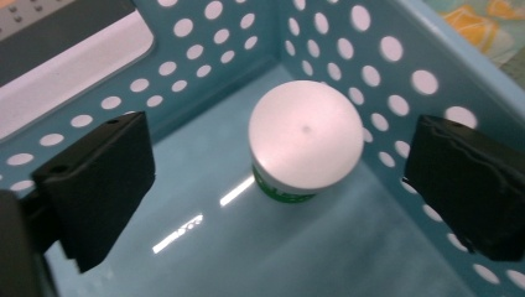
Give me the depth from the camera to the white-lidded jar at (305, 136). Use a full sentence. The camera is separated from the white-lidded jar at (305, 136) by 9.3 cm.
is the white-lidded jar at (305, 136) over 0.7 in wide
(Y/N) Y
